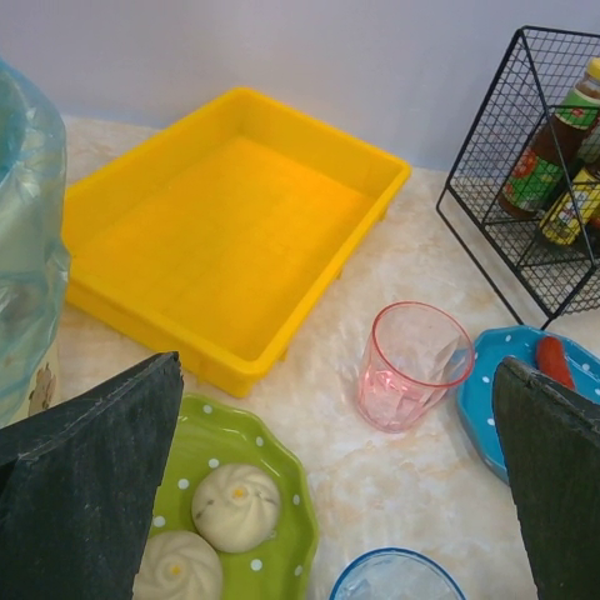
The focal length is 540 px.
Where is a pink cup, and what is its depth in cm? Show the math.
Position in the image: (420, 344)
Edges: (357, 403), (453, 319)
Apparent size = √((453 − 357)² + (403 − 319)²) = 128 px
Actual size ≈ 10.8 cm
Depth = focal length × actual size / apparent size = 540 × 10.8 / 128 = 45.6 cm
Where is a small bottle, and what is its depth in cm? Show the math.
Position in the image: (555, 143)
Edges: (542, 126), (578, 149)
Apparent size = √((578 − 542)² + (149 − 126)²) = 43 px
Actual size ≈ 4.7 cm
Depth = focal length × actual size / apparent size = 540 × 4.7 / 43 = 59.0 cm
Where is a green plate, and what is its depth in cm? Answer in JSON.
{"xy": [224, 436], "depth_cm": 41.3}
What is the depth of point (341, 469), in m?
0.430
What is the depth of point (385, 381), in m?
0.413
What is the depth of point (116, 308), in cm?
41.9
